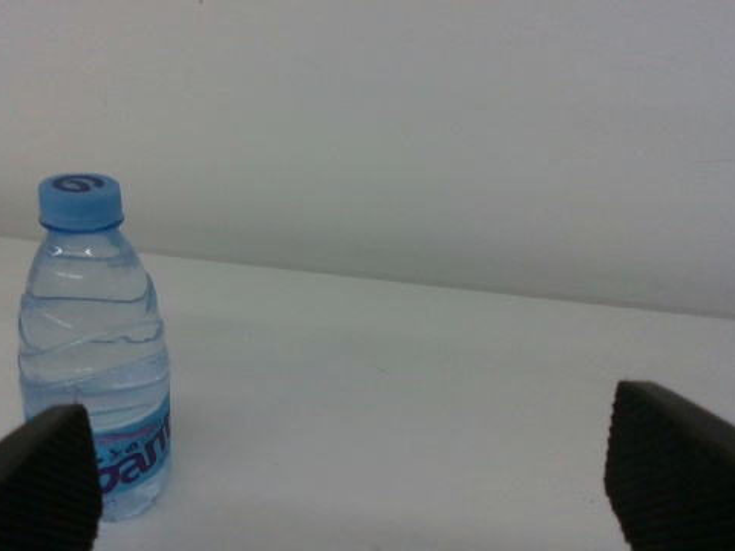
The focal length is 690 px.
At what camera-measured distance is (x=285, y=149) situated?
0.60 metres

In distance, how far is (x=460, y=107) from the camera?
0.58 metres

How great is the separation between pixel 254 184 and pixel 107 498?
1.171 feet

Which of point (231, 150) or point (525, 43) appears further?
point (231, 150)

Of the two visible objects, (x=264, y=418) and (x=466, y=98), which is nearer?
(x=264, y=418)

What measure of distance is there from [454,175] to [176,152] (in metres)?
0.24

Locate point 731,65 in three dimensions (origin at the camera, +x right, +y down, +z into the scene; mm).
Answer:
(284, -165, 568)

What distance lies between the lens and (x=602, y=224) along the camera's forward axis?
0.63 meters

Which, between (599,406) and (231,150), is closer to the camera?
(599,406)

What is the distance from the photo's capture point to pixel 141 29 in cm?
56.0

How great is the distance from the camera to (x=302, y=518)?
1.130ft

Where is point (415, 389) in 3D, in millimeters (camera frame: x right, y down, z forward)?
(32, 75, 459)

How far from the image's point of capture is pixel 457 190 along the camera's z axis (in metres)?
0.62

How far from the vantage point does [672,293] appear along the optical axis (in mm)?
656

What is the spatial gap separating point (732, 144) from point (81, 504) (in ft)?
2.01

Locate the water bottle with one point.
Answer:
(100, 360)

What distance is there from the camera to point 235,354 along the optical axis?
0.46 meters

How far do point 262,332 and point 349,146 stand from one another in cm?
19.5
